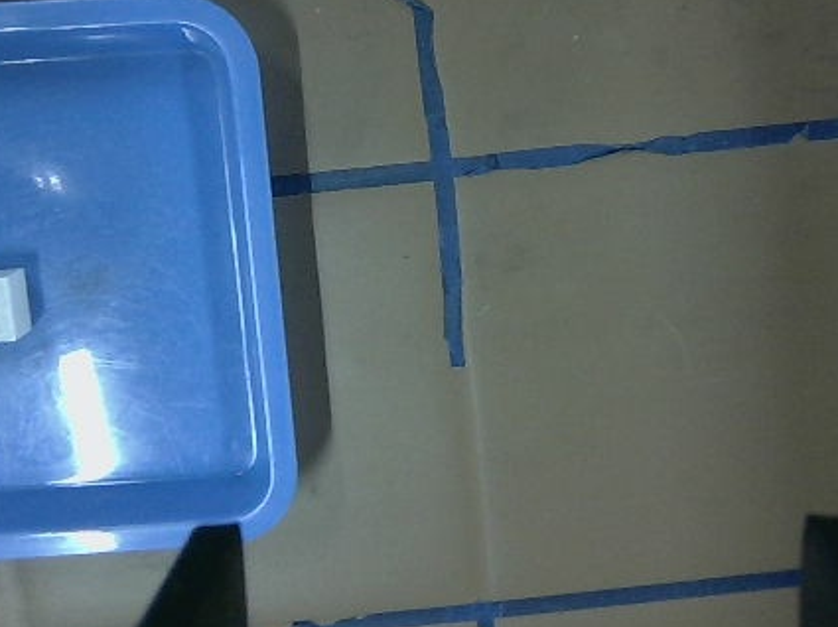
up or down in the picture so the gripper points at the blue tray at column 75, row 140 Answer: Shift up, then it points at the blue tray.
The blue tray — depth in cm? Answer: Close to 44.5 centimeters.
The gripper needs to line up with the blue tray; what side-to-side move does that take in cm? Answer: Roughly 19.4 centimeters left for the blue tray.
